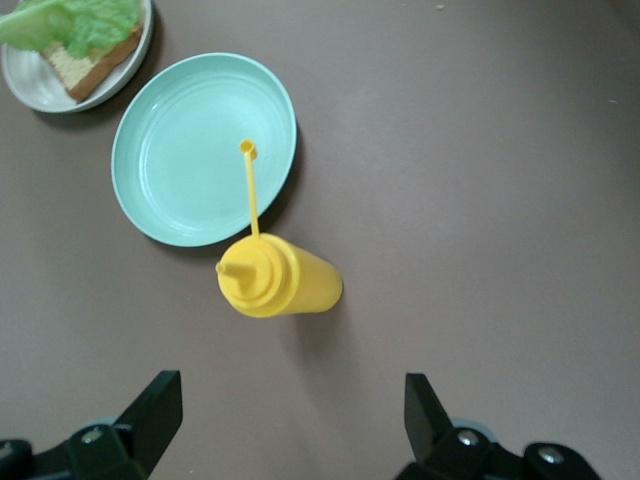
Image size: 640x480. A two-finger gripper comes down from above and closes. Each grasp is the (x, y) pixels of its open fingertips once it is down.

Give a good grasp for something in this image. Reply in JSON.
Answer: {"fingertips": [[257, 335], [286, 222]]}

